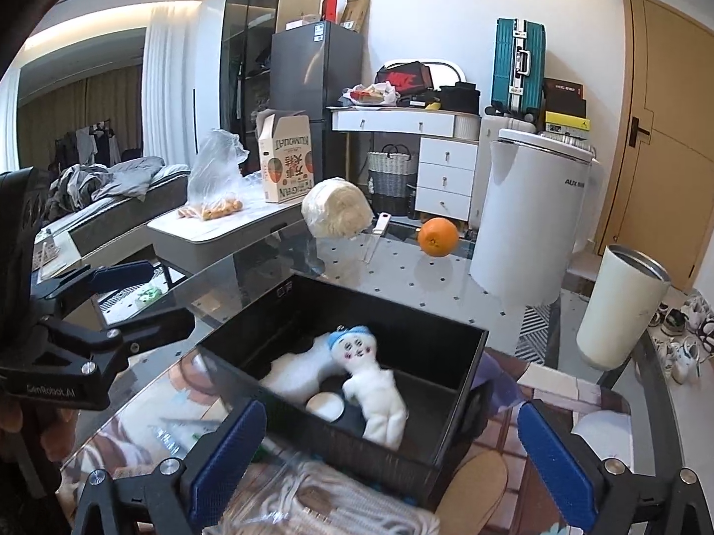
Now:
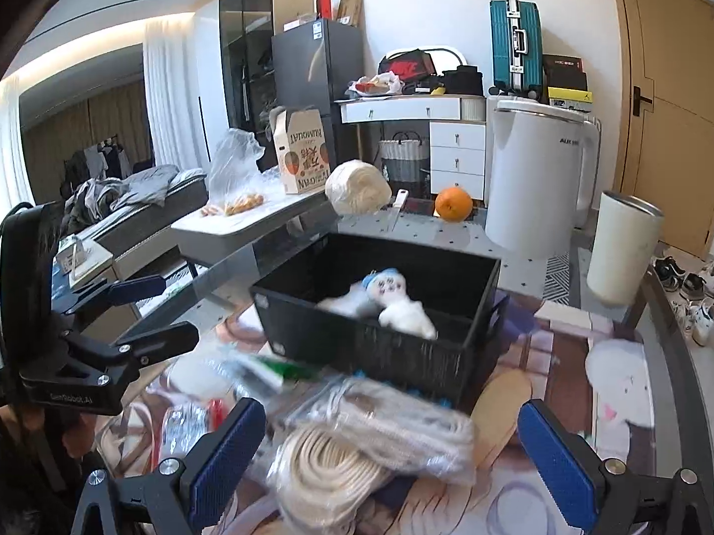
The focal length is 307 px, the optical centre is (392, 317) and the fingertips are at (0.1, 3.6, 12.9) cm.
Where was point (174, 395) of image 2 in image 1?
[126, 444]
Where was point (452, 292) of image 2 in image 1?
[428, 361]
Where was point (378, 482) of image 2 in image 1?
out of view
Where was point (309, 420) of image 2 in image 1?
[258, 523]
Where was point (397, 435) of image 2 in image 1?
out of view
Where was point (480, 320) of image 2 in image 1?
[457, 420]
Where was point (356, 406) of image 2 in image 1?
[311, 507]
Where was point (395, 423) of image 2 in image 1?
[352, 532]
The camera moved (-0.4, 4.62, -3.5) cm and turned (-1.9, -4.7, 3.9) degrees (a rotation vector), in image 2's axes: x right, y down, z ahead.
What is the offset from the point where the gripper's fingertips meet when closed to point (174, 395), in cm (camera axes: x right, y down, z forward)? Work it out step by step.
Same point in image 1: (126, 444)
Lens distortion: too large to triangulate
Depth by eye: about 22.6 cm
Right of the camera: about -20.4 cm
Down from the camera: about 7.3 cm
From the fingertips = (right, down, depth) - fingertips = (-20.4, 7.3, 22.6) - (0.1, 3.6, 12.9) = (-20.5, 3.7, 9.7) cm
Would the fingertips close on that exact spot? no
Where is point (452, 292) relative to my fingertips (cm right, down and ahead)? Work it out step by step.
Same point in image 1: (428, 361)
Lens distortion: small
With the camera's turn undone = (428, 361) rotated by (1.9, 4.7, -3.9) degrees = (456, 348)
Disparity in y = 348 - 292 = 56 px
Pixels from centre = 348 - 317 = 31 px
Depth = (focal length * move down - pixels from centre * move ahead) / disparity = (307 * 4.62 - 31 * (-3.5)) / 56 = (1418.34 - (-108.5)) / 56 = 1526.84 / 56 = 27.3 cm
Right of the camera = (x - centre x) * depth / focal length = (452 - 392) * 27.3 / 307 = 5.3 cm
Down from the camera = (y - centre y) * depth / focal length = (292 - 317) * 27.3 / 307 = -2.2 cm
From the fingertips = (right, down, depth) - fingertips = (5.3, -2.2, 27.3) - (0.1, 3.6, 12.9) = (5.2, -5.8, 14.4) cm
Would the fingertips close on that exact spot? no
